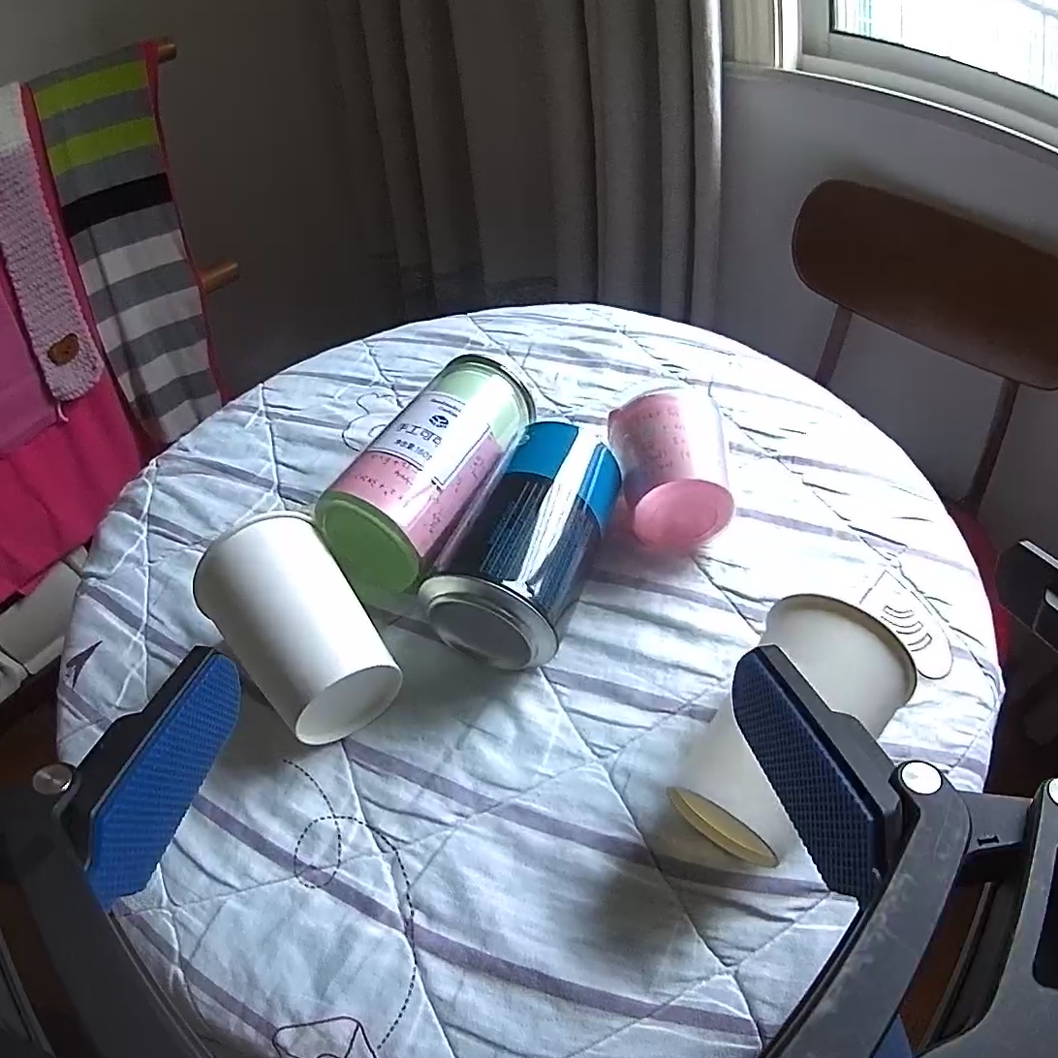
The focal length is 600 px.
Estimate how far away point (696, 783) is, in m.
0.17
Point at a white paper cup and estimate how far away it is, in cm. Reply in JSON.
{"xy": [271, 586], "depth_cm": 23.8}
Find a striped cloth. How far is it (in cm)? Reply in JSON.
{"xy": [99, 123], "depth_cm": 71.2}
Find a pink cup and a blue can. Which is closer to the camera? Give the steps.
Pink cup: at (669, 442), depth ≈ 29.4 cm
Blue can: at (503, 591), depth ≈ 23.2 cm
Comparison: 23.2 < 29.4
Answer: blue can
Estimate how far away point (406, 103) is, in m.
1.05
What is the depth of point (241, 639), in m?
0.23
